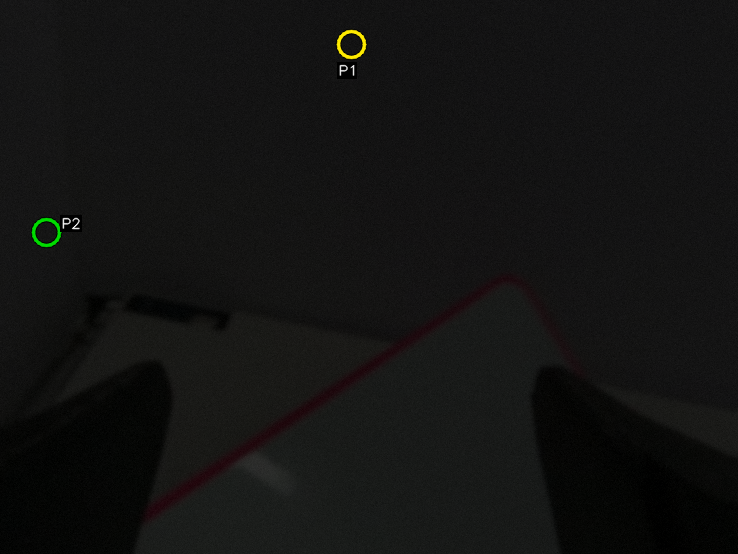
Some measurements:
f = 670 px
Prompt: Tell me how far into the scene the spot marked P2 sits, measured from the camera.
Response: Approximately 0.637 m

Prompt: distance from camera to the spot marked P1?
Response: Approximately 0.583 m

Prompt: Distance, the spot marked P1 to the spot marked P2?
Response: Approximately 0.338 m

